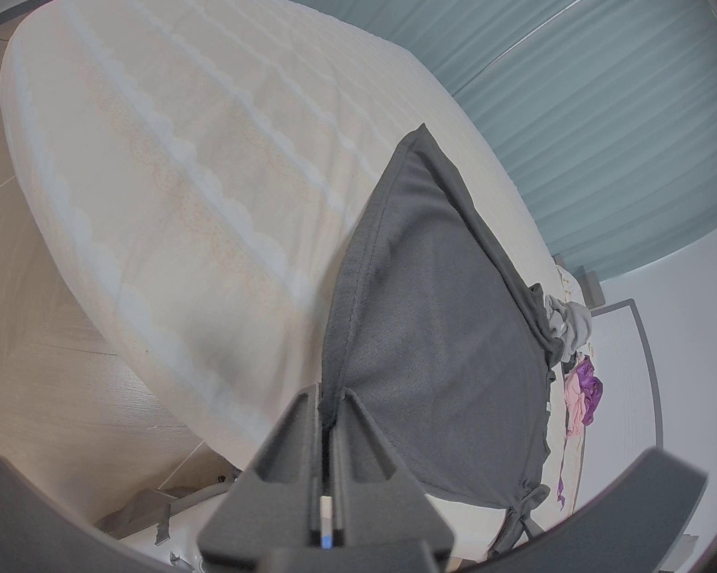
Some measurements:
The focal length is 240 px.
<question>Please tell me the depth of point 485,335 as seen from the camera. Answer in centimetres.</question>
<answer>Roughly 26.8 centimetres.</answer>
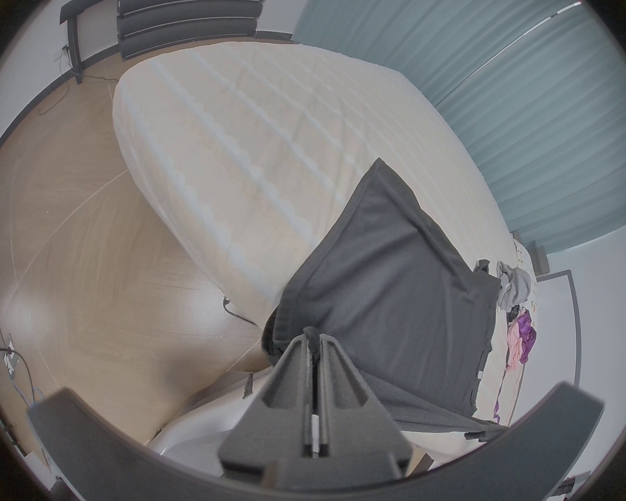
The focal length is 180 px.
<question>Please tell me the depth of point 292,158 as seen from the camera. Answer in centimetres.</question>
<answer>Roughly 22.7 centimetres.</answer>
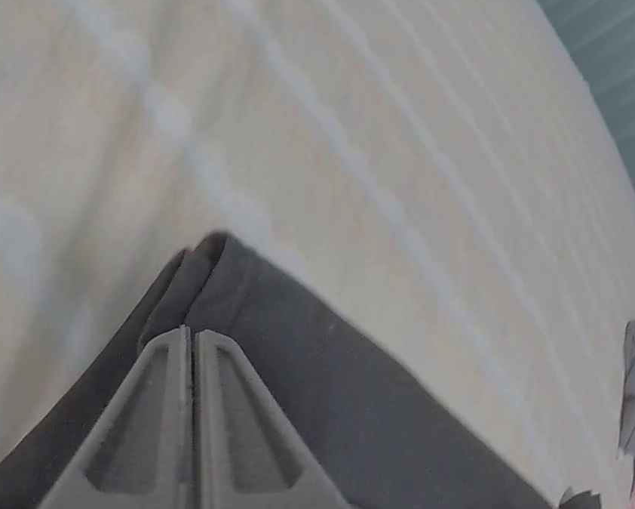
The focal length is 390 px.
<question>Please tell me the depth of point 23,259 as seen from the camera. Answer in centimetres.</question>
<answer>Roughly 9.8 centimetres.</answer>
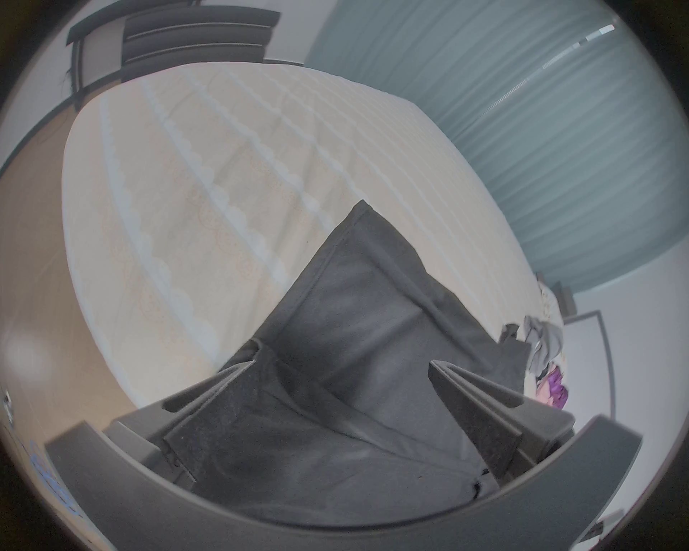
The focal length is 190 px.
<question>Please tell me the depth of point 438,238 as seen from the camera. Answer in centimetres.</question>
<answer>Roughly 30.2 centimetres.</answer>
